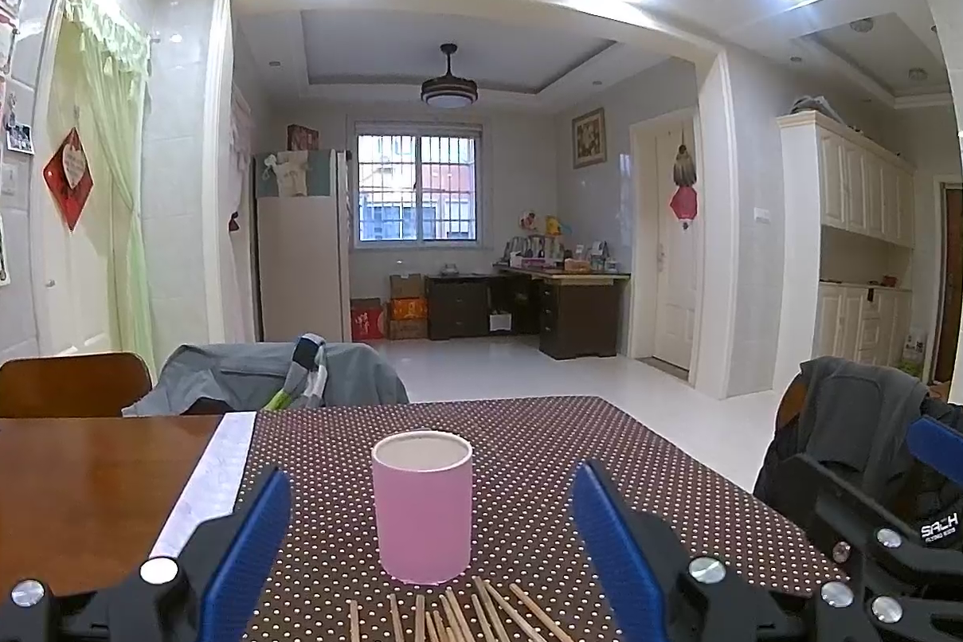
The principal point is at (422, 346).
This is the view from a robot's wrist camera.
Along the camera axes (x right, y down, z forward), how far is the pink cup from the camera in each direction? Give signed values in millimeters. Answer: (-5, 91, 345)
